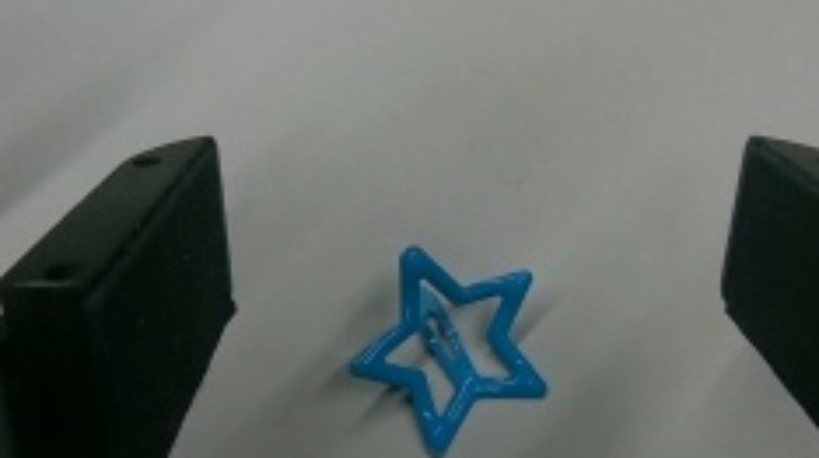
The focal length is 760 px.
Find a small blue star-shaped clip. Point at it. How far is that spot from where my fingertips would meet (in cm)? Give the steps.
Where the fingertips would meet: at (495, 234), depth ≈ 11.2 cm
Small blue star-shaped clip: at (425, 323), depth ≈ 12.7 cm
Ahead = object depth − fingertip depth = 12.7 − 11.2 = 1.5 cm
Right of the fingertips ≈ -1.0 cm
Down from the fingertips ≈ 1.5 cm
Straight-line distance = √(ahead² + right² + down²) = √(1.5² + (-1.0)² + 1.5²) = 2.3 cm
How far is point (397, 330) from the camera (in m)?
0.126
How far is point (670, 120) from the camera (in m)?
0.144
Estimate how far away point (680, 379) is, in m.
0.123
